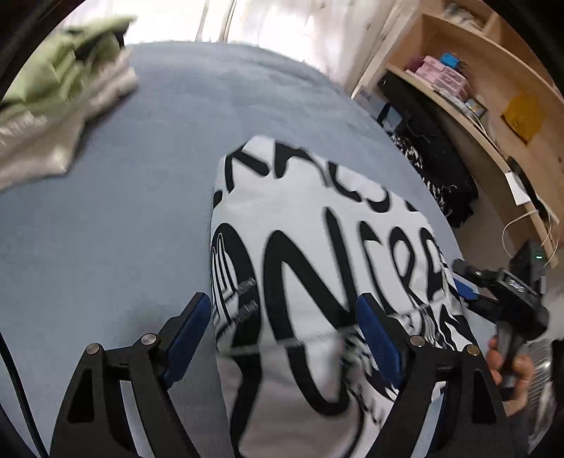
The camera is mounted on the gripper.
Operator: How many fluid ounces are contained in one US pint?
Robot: 16 US fluid ounces
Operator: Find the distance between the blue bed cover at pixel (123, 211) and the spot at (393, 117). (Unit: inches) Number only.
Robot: 44.3
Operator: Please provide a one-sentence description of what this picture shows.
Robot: Black gripper jaws are positioned at a piece of patterned fabric lying on a flat, cloth-like surface, while a hand holding a similar black device is visible on the right and wooden shelving stands in the background.
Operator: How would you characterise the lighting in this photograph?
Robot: The scene is brightly lit, with strong light coming from the top of the image.
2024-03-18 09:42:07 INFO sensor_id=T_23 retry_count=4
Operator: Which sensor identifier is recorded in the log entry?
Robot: The recorded sensor identifier is T_23.
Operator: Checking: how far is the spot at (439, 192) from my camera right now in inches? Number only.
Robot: 27.2
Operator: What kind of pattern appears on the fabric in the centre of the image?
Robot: Black and white zebra-like stripes
